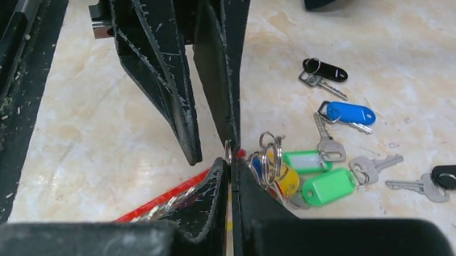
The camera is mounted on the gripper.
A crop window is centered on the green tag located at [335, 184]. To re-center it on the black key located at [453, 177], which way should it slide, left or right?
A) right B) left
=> A)
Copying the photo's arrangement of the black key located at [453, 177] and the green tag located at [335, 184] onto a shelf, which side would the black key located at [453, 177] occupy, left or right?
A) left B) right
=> B)
